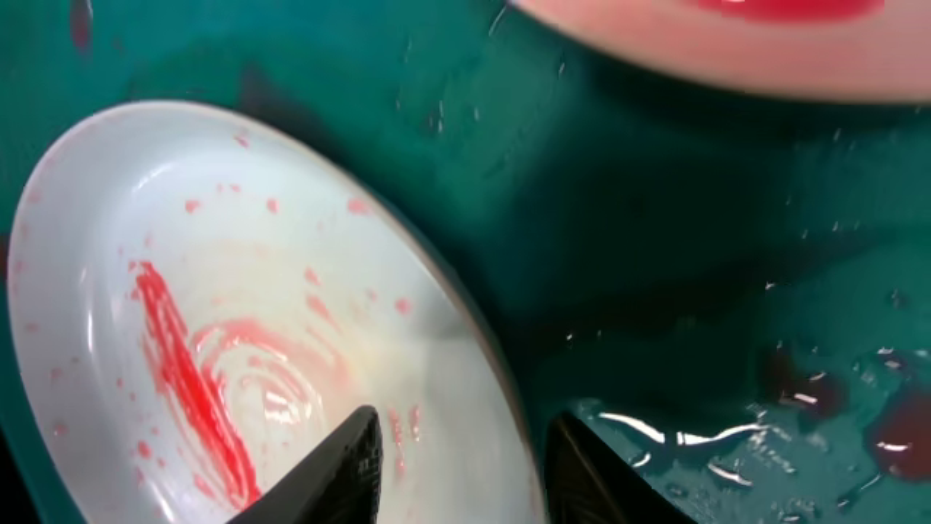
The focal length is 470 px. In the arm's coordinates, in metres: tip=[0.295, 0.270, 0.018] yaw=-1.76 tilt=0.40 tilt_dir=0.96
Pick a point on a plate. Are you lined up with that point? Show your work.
Plate: at (220, 291)
Spot straight below the gripper: (490, 387)
Gap right in the image ≈ -0.084 m
Gap up in the image ≈ 0.013 m
Image right, in the arm's axes = (cos(yaw), sin(yaw)) = (cos(-1.76), sin(-1.76)) = (-0.188, -0.982)
Image up, in the arm's axes = (-sin(yaw), cos(yaw)) = (0.982, -0.188)
Move = gap right × image right + gap up × image up = -0.084 × (-0.188, -0.982) + 0.013 × (0.982, -0.188) = (0.029, 0.080) m
Target = tip + move = (0.295, 0.270) + (0.029, 0.080) = (0.324, 0.350) m
Distance to move = √(0.029² + 0.080²) = 0.085 m
Lined up (within 0.02 m)? 0.085 ≥ 0.02, so no
